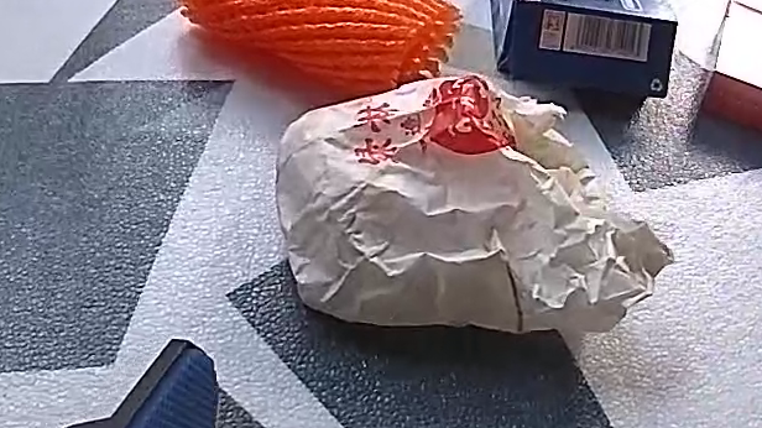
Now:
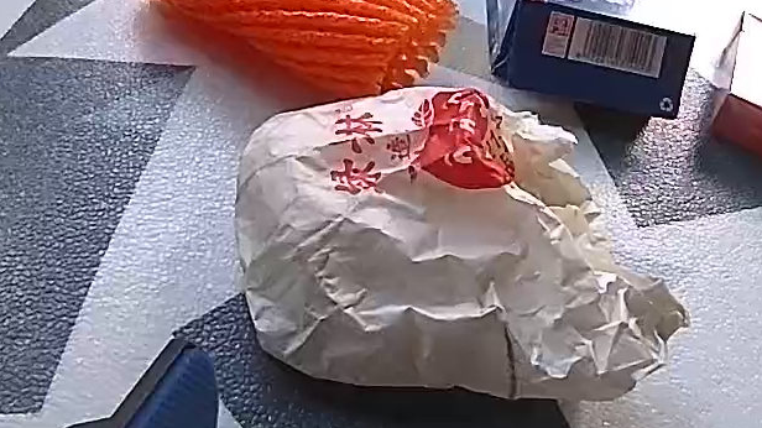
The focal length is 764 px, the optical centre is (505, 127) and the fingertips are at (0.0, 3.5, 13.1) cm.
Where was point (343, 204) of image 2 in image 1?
[366, 173]
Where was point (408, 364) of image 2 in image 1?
[427, 303]
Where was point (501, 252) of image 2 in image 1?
[502, 205]
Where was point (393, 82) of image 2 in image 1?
[407, 78]
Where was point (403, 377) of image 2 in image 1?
[423, 316]
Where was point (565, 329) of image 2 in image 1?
[561, 266]
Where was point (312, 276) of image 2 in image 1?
[342, 233]
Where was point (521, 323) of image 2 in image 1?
[522, 264]
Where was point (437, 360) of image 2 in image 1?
[451, 298]
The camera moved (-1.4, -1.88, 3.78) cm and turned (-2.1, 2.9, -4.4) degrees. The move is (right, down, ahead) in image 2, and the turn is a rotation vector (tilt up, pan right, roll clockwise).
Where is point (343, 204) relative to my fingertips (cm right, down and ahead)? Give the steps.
In image 1: (366, 173)
Lens distortion: small
Corrected for the turn = (366, 173) rotated by (2.1, -2.9, 4.4) degrees = (324, 133)
Parallax in y = 133 - 204 = -71 px
Pixels from centre = 133 - 127 = 6 px
Depth = (focal length * move down - pixels from centre * move ahead) / parallax = (764 * (-1.88) - 6 * 3.78) / (-71) = (-1436.32 - 22.68) / (-71) = -1459 / (-71) = 20.5 cm
Right of the camera = (x - centre x) * depth / focal length = (343 - 505) * 20.5 / 764 = -4.3 cm
Down from the camera = (y - centre y) * depth / focal length = (204 - 127) * 20.5 / 764 = 2.1 cm
Offset = (right, down, depth) - fingertips = (-4.3, 2.1, 20.5) - (0.0, 3.5, 13.1) = (-4.3, -1.4, 7.4) cm
If I closed now, would that point be between the fingertips? no
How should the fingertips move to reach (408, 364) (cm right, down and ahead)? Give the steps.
In image 1: (427, 303)
Lens distortion: small
Corrected for the turn = (427, 303) rotated by (2.1, -2.9, 4.4) degrees = (376, 267)
Parallax in y = 267 - 364 = -97 px
Pixels from centre = 267 - 127 = 140 px
Depth = (focal length * move down - pixels from centre * move ahead) / parallax = (764 * (-1.88) - 140 * 3.78) / (-97) = (-1436.32 - 529.2) / (-97) = -1965.52 / (-97) = 20.3 cm
Right of the camera ~ -2.7 cm
Down from the camera ~ 6.5 cm
Offset = (right, down, depth) - fingertips = (-2.7, 6.5, 20.3) - (0.0, 3.5, 13.1) = (-2.7, 3.0, 7.2) cm
If I closed now, would that point be between the fingertips? no
